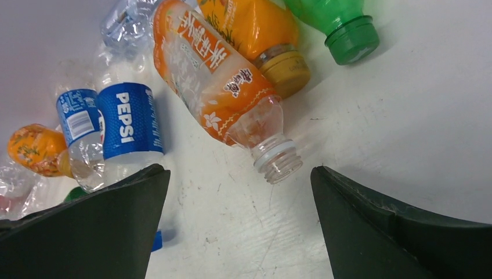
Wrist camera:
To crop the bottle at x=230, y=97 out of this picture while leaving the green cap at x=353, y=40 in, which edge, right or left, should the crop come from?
left
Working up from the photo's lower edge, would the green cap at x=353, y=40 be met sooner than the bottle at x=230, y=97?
no
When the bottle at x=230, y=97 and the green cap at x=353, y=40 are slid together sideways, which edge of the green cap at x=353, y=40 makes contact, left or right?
left
